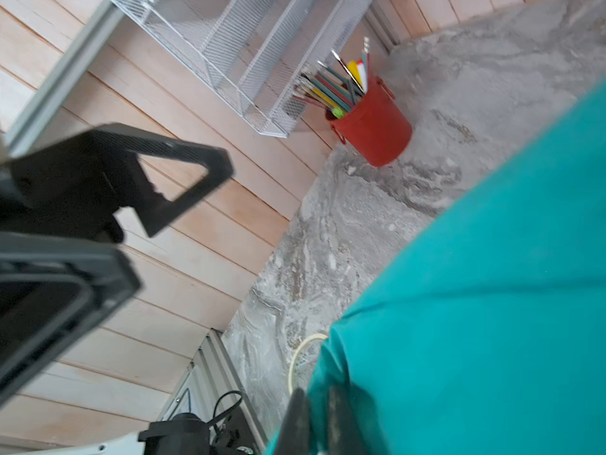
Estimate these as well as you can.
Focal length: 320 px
Estimate depth: the spot at (295, 200). Measure in cm.
71.5

How far is the spot at (297, 142) away from the spot at (123, 454) (cm)?
53.8

Which is closer to where the photo was taken from, the spot at (331, 319) or the spot at (123, 454)?
spot at (123, 454)

From the camera, how far is the spot at (339, 387) (cm)?
9.1

Range to the spot at (297, 142) (cm)?
67.8

Which one is farther, camera-wise: the spot at (99, 26) or the spot at (577, 21)?
spot at (99, 26)

